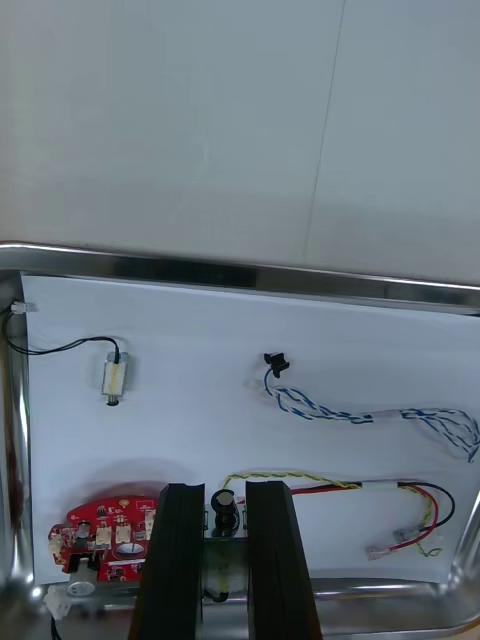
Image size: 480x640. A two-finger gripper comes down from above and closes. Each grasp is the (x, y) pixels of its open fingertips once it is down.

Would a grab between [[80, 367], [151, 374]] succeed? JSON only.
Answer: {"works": true}

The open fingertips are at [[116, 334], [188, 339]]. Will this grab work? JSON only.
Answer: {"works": false, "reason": "slips"}

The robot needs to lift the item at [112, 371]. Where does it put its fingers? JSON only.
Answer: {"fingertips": [[83, 367], [147, 377]]}

